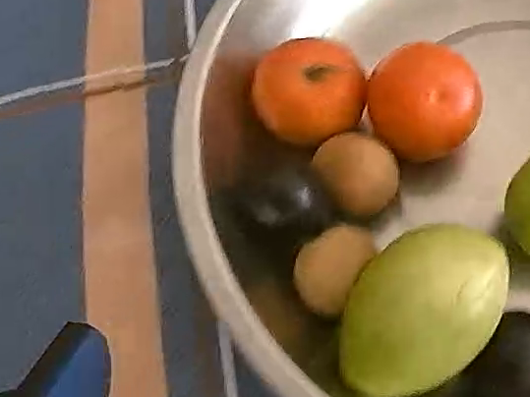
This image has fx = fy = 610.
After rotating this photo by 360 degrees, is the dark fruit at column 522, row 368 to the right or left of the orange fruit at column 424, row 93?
right
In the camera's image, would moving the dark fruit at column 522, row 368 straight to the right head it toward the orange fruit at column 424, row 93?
no
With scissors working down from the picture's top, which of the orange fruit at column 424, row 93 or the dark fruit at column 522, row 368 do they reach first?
the orange fruit
